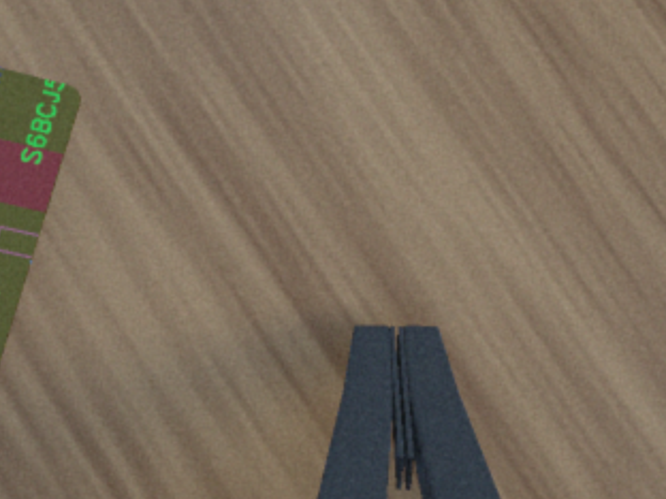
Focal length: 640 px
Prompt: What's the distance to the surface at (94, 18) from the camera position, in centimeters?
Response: 14.7 centimeters

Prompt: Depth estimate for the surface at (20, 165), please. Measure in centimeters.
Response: 14.2 centimeters

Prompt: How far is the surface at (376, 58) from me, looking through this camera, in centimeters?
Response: 15.6 centimeters

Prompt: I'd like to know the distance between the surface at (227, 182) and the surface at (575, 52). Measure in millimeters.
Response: 97 millimeters

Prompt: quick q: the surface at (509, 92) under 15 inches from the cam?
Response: yes

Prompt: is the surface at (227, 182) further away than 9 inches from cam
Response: no

